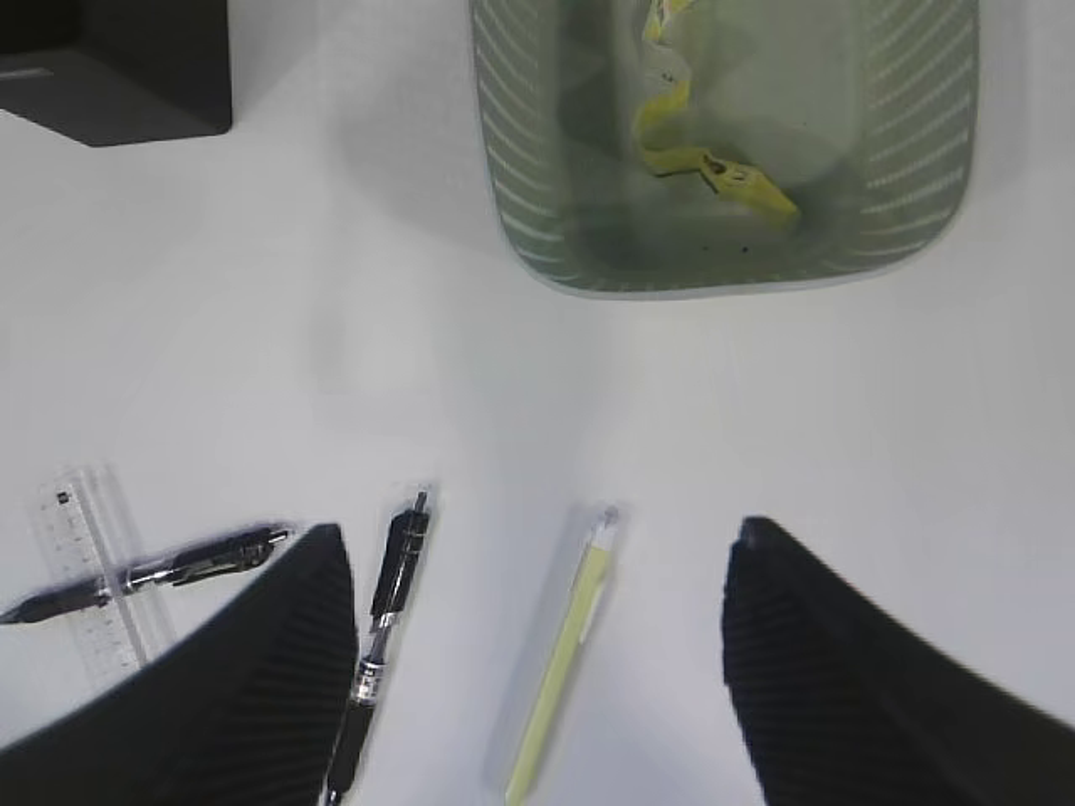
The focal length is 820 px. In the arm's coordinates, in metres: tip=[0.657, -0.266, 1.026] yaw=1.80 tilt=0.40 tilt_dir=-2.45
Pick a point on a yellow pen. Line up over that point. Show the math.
Yellow pen: at (588, 588)
Going straight down, the gripper lands at: (623, 392)
Offset right in the image ≈ -0.013 m
Offset up in the image ≈ -0.079 m
Image right, in the arm's axes = (cos(yaw), sin(yaw)) = (cos(1.80), sin(1.80)) = (-0.227, 0.974)
Image up, in the arm's axes = (-sin(yaw), cos(yaw)) = (-0.974, -0.227)
Move = offset right × image right + offset up × image up = -0.013 × (-0.227, 0.974) + (-0.079) × (-0.974, -0.227) = (0.080, 0.005) m
Target = tip + move = (0.657, -0.266) + (0.080, 0.005) = (0.737, -0.261) m
Distance to move = √(0.080² + 0.005²) = 0.080 m
Lined up to begin with (within 0.02 m)? 0.080 ≥ 0.02, so no
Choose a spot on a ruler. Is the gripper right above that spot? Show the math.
Ruler: at (84, 529)
Going straight down, the gripper lands at: (623, 392)
Offset right in the image ≈ -0.251 m
Offset up in the image ≈ -0.068 m
Image right, in the arm's axes = (cos(yaw), sin(yaw)) = (cos(1.80), sin(1.80)) = (-0.227, 0.974)
Image up, in the arm's axes = (-sin(yaw), cos(yaw)) = (-0.974, -0.227)
Move = offset right × image right + offset up × image up = -0.251 × (-0.227, 0.974) + (-0.068) × (-0.974, -0.227) = (0.123, -0.229) m
Target = tip + move = (0.657, -0.266) + (0.123, -0.229) = (0.780, -0.495) m
Distance to move = √(0.123² + (-0.229)²) = 0.260 m
Lined up (within 0.02 m)? 0.260 ≥ 0.02, so no
